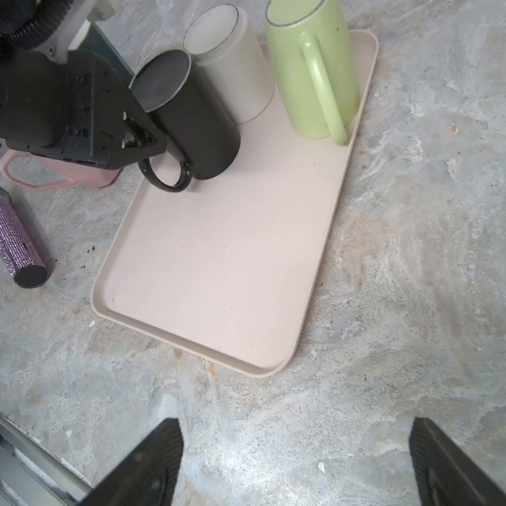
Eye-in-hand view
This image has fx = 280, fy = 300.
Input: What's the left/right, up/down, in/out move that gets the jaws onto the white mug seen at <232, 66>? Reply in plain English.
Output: Move the gripper 6.1 cm to the left, 13.6 cm up and 30.4 cm forward.
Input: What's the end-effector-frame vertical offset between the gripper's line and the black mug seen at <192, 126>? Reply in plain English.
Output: You need 8.2 cm up.
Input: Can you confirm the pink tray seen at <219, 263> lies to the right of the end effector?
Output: nope
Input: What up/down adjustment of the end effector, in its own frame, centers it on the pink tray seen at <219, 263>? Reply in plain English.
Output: The up/down move of the end effector in its own frame that lines it up with the pink tray seen at <219, 263> is 4.3 cm down.
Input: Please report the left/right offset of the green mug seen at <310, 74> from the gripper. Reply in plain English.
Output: Probably 1.9 cm to the right.
